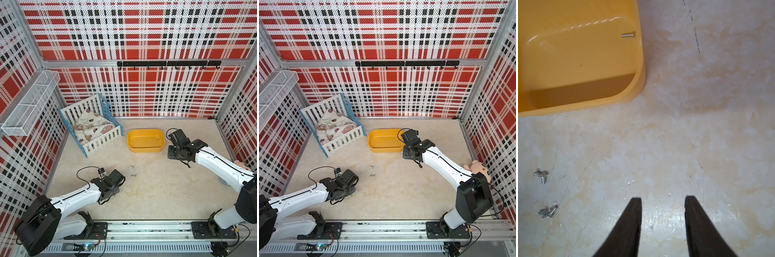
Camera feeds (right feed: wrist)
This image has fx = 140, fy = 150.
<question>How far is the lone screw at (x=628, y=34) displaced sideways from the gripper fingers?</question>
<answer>Looks like 5.8 centimeters to the left.</answer>
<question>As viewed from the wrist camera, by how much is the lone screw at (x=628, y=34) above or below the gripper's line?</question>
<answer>It's 10.9 centimeters up.</answer>
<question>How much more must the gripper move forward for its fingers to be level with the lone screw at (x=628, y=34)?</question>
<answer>I'd say 22.2 centimeters.</answer>
